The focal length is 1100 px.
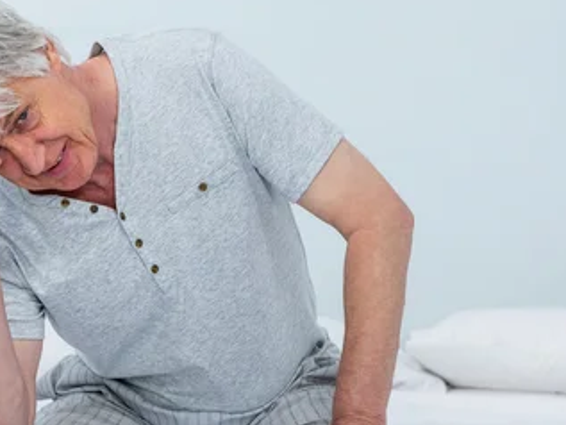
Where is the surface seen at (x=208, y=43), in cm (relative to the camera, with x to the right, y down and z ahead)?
(-9, -21, 136)

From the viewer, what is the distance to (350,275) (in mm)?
1259

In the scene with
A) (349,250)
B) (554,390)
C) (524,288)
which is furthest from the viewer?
(524,288)

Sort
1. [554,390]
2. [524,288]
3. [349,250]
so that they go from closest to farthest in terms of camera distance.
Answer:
[349,250] → [554,390] → [524,288]

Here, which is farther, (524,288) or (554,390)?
(524,288)

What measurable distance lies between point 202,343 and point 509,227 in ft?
5.93

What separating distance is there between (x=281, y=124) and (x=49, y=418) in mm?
463

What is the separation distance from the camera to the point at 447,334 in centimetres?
242

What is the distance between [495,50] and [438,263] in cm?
59

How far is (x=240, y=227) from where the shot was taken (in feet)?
4.30

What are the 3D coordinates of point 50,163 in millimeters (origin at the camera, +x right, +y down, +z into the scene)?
(-258, -55, 1217)

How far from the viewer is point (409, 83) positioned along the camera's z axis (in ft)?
9.91

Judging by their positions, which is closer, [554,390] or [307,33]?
[554,390]

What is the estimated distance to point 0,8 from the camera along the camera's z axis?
47.2 inches

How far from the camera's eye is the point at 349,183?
1.29m

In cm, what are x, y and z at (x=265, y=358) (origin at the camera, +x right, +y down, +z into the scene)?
(-2, 18, 134)

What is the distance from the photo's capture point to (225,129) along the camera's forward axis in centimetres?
133

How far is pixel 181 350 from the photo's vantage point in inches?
51.5

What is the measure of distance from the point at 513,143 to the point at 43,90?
6.49 feet

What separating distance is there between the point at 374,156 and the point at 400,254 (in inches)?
68.4

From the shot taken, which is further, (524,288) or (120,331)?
(524,288)

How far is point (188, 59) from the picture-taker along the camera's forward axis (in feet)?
4.41

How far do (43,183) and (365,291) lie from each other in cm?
39
